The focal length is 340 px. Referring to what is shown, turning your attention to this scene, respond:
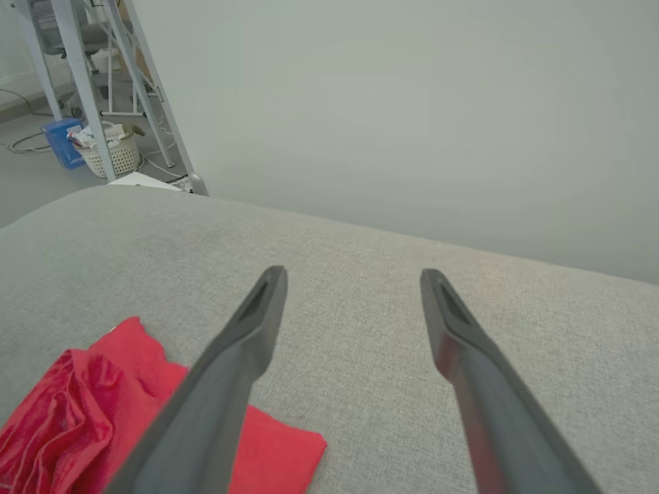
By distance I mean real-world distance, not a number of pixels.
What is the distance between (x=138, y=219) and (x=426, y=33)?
1.588ft

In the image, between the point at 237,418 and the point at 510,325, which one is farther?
the point at 510,325

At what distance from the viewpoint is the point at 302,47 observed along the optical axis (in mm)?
540

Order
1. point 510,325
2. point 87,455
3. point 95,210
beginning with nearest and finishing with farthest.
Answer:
point 87,455 → point 510,325 → point 95,210

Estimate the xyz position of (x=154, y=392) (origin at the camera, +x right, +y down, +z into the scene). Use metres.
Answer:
(-0.133, 0.111, 0.258)

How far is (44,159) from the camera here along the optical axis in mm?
1825

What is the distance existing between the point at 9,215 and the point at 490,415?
73.63 inches

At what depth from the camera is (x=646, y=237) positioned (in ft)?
1.521

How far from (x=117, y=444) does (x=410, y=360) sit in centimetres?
21.7

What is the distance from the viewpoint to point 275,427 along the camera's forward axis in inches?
9.62

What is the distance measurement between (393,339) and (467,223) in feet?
1.206

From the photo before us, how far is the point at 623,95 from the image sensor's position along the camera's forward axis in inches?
15.05

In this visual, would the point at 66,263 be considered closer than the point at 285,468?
No

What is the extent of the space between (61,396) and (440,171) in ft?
1.783

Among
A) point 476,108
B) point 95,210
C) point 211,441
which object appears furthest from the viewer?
point 95,210

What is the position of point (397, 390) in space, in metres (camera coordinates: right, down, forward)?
(0.053, 0.112, 0.262)

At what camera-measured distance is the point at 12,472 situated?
199mm

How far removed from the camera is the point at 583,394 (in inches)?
9.80

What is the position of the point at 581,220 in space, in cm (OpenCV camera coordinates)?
(38.3, -4.0, 49.5)

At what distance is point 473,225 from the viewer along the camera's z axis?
0.587 m

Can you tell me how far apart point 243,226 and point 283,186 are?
31.2 centimetres

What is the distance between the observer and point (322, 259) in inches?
15.58
